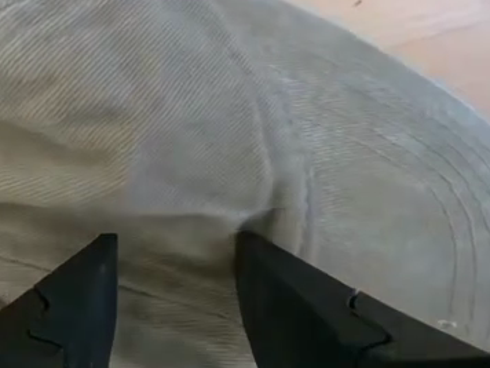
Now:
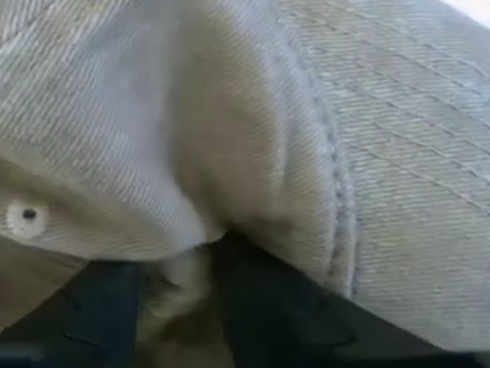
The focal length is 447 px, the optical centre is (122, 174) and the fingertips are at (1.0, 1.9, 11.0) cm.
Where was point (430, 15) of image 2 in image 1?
[331, 33]
